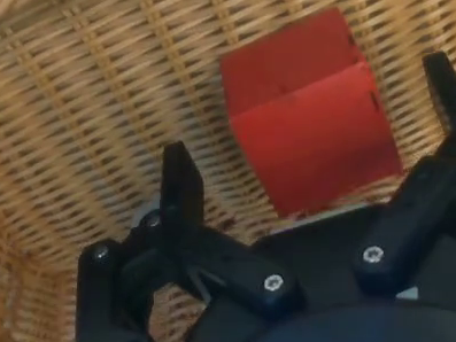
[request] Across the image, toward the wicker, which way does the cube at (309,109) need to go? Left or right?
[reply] left
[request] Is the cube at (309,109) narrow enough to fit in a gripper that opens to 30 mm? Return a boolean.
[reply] false
